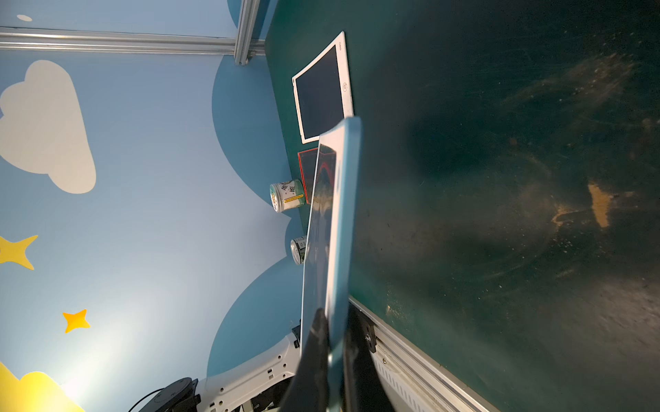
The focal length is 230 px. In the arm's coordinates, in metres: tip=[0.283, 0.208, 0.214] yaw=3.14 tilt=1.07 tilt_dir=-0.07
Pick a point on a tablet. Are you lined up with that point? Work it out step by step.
Tablet: at (340, 221)
Where the gripper would land if lowered straight down: (555, 212)
Gap right in the image ≈ 0.001 m
Gap up in the image ≈ 0.047 m (as if seen from straight overhead; perspective puts the point's pixel below the landing spot)
Image right, in the arm's axes = (cos(yaw), sin(yaw)) = (cos(3.14), sin(3.14)) = (-1.000, 0.002)
Image up, in the arm's axes = (-sin(yaw), cos(yaw)) = (-0.002, -1.000)
Move = gap right × image right + gap up × image up = 0.001 × (-1.000, 0.002) + 0.047 × (-0.002, -1.000) = (-0.001, -0.047) m
Goal = tip + move = (0.283, 0.208) + (-0.001, -0.047) = (0.282, 0.161) m
Distance to move = √((-0.001)² + (-0.047)²) = 0.047 m
Lined up (within 0.02 m)? 0.047 ≥ 0.02, so no
